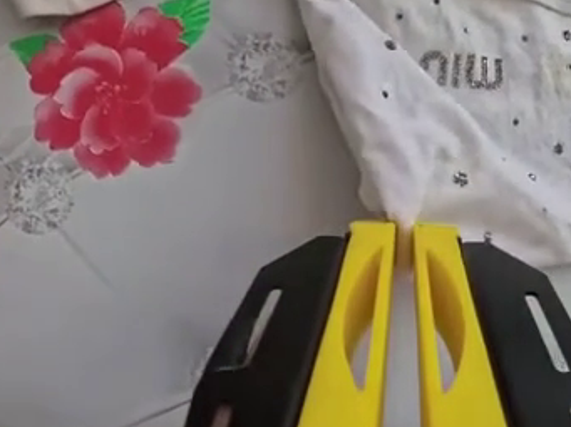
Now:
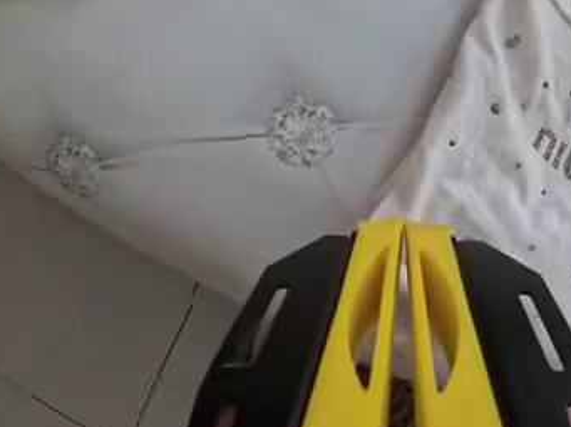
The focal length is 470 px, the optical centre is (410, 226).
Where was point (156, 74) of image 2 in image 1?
[72, 378]
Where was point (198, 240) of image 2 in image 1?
out of view
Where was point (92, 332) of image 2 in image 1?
out of view
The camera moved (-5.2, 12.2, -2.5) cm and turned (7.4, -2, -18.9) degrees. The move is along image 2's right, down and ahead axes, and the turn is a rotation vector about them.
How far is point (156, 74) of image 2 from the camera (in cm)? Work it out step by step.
Match in image 1: (72, 378)
Lens distortion: too large to triangulate
Estimated depth ≈ 21.8 cm
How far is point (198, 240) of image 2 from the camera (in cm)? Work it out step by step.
Match in image 1: out of view, so can't triangulate
Estimated depth ≈ 23.9 cm
